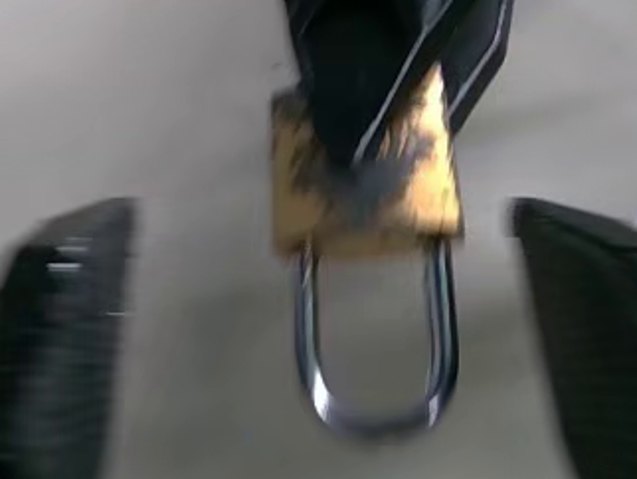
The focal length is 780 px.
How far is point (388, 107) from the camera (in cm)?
9.4
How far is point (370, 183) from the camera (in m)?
0.096
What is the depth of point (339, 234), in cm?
9.6
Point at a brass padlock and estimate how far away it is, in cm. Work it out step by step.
Position in the image: (390, 204)
Edge pixels: (296, 271), (449, 248)
Size in the image = sqrt((449 - 296)^2 + (271 - 248)^2) = 155 px
Actual size ≈ 2.0 cm
Depth = focal length * actual size / size in the image = 780 * 2.0 / 155 = 10.1 cm
